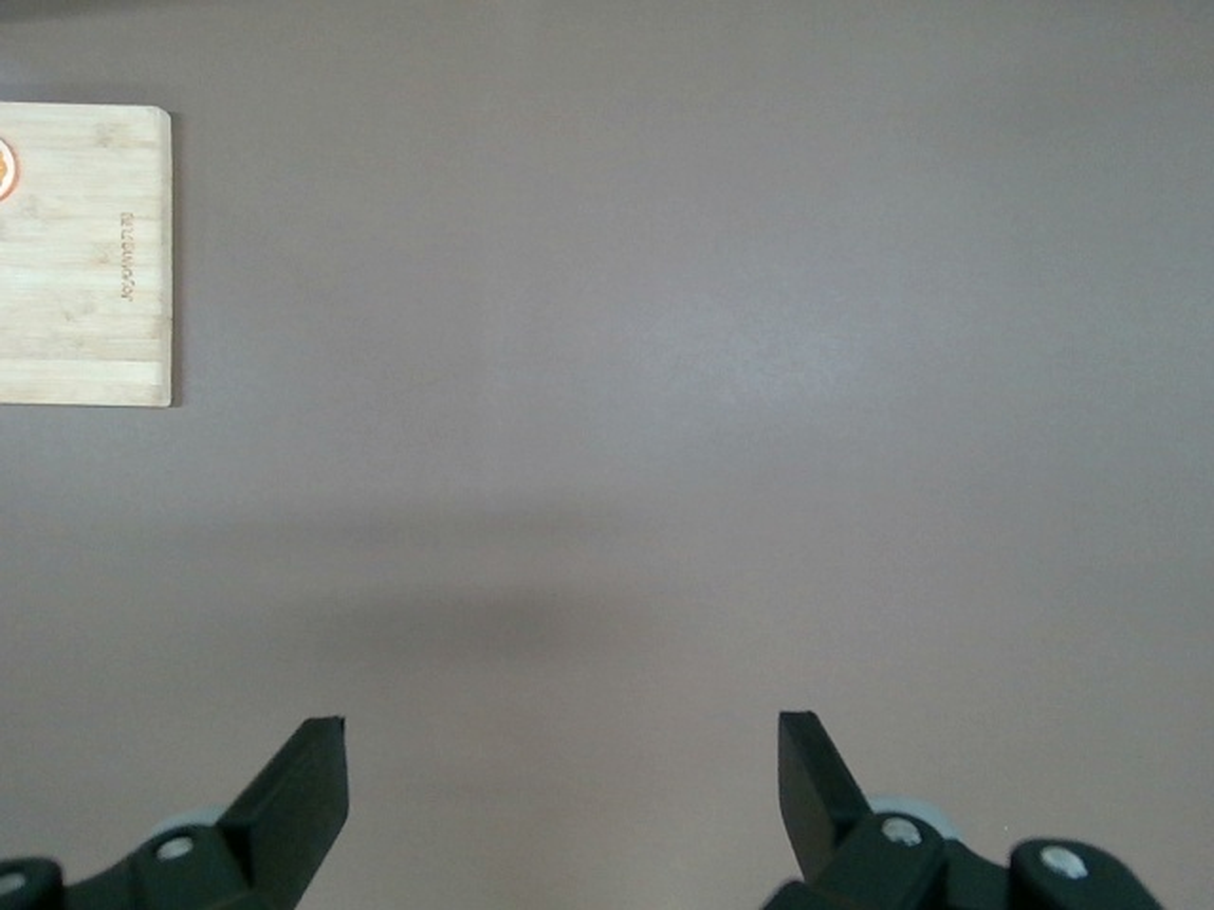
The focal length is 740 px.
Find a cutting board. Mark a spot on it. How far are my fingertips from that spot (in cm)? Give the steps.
Where the fingertips would meet: pixel (563, 725), depth ≈ 16.4 cm
Cutting board: pixel (86, 169), depth ≈ 57.3 cm
Ahead = object depth − fingertip depth = 57.3 − 16.4 = 40.9 cm
Right of the fingertips ≈ -40.4 cm
Down from the fingertips ≈ -28.7 cm
Total distance = √(ahead² + right² + down²) = √(40.9² + (-40.4)² + (-28.7)²) = 64.3 cm
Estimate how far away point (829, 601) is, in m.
0.595
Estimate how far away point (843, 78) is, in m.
0.572
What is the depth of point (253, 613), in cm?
60.4
